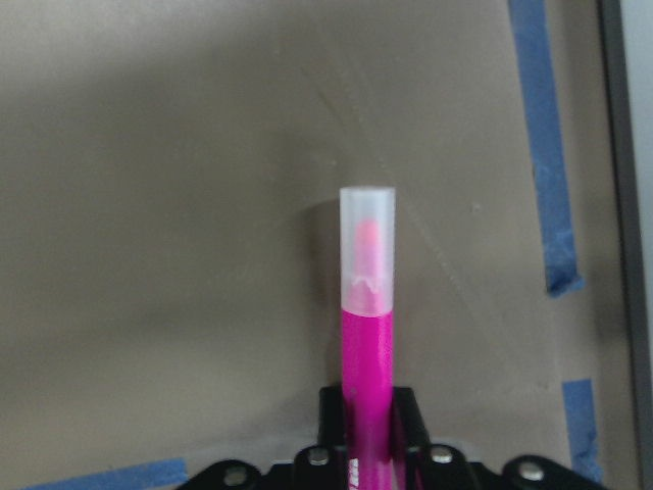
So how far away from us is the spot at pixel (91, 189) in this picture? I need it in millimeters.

147mm

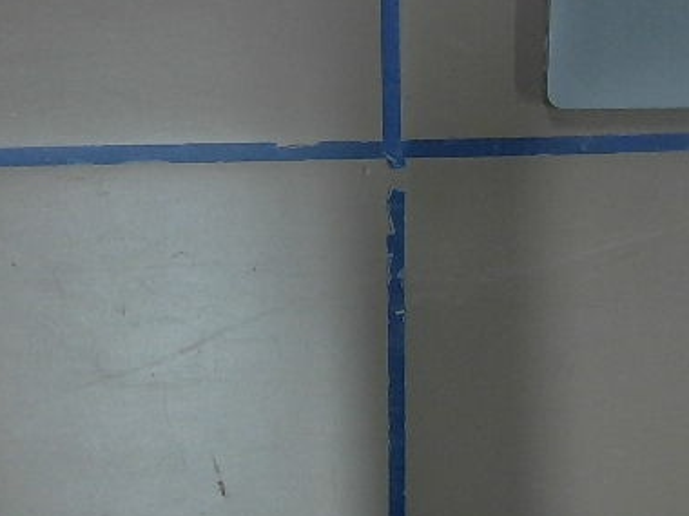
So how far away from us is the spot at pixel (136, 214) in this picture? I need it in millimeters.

461mm

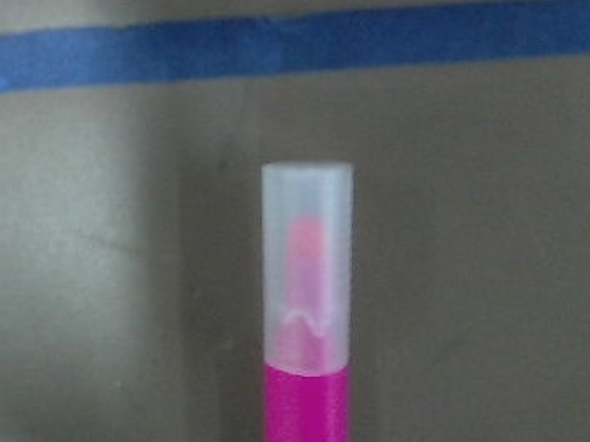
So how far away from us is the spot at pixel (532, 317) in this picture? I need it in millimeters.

152mm

